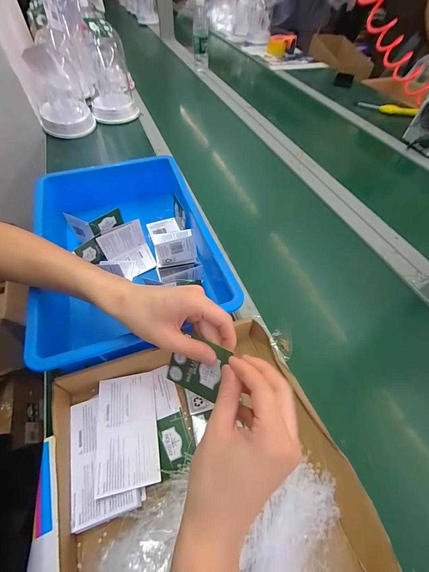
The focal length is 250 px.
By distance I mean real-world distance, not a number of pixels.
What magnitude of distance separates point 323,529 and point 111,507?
22.3 centimetres

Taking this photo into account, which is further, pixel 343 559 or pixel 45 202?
pixel 45 202

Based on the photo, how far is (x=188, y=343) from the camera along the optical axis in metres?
0.261

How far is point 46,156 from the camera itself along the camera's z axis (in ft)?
2.598

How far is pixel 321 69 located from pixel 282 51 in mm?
322

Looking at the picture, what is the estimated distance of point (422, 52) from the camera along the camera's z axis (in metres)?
1.323

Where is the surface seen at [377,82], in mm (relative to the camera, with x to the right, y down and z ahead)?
(755, -944, 1176)

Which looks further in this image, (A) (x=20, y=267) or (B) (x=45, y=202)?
(B) (x=45, y=202)

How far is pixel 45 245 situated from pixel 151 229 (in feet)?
0.798

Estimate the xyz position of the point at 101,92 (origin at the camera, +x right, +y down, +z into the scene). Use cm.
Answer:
(-37.5, -64.2, 84.3)

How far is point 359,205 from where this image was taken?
0.624 meters

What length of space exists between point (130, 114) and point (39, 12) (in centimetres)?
40.4

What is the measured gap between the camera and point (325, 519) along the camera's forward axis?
0.869ft

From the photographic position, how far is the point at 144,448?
0.991 feet

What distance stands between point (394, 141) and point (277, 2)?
173.8cm

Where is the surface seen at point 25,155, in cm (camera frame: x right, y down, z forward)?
(-58.2, -40.2, 78.1)

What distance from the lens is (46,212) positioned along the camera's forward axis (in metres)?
0.526

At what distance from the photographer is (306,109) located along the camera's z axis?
3.975ft

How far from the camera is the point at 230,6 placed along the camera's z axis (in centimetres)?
169.5

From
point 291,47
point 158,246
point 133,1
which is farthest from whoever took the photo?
point 133,1

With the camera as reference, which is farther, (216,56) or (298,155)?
(216,56)

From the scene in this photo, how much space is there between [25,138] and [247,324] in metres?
0.881

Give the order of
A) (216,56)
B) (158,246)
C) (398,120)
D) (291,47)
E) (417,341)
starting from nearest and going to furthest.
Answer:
(158,246) < (417,341) < (398,120) < (291,47) < (216,56)
